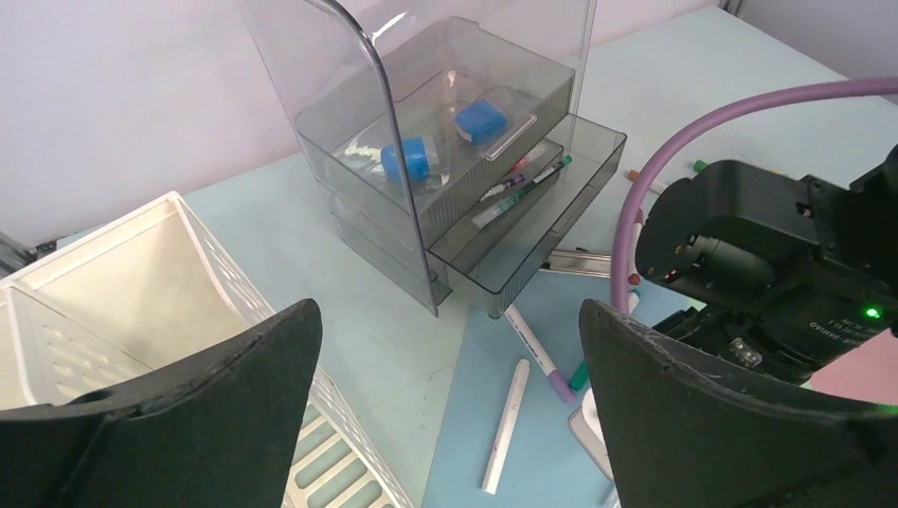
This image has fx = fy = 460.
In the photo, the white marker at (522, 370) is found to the right of the gripper.
